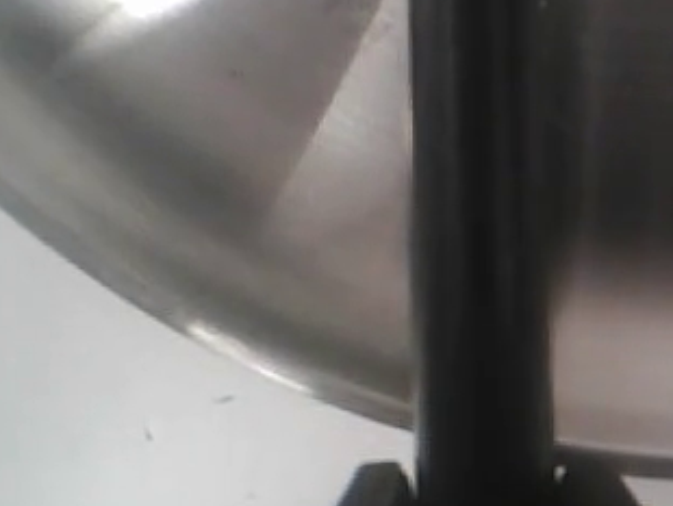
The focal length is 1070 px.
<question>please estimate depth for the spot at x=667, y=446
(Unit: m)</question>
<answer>0.139 meters.</answer>
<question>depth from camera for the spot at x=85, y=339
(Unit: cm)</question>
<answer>17.0 centimeters.</answer>
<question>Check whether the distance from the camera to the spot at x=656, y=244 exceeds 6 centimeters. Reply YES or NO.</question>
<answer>YES.</answer>
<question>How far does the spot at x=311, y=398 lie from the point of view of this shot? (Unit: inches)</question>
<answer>6.2 inches.</answer>
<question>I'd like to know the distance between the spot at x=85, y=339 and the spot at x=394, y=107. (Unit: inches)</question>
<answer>2.5 inches.</answer>
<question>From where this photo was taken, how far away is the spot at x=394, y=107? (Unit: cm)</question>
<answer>14.1 centimeters.</answer>
